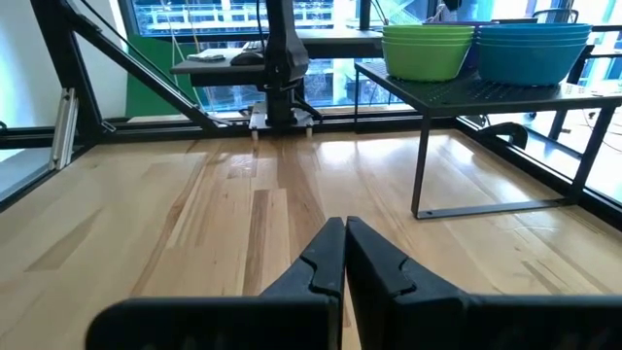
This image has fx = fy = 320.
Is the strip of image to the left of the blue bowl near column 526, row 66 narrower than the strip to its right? no
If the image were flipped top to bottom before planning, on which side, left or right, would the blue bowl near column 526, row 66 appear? right
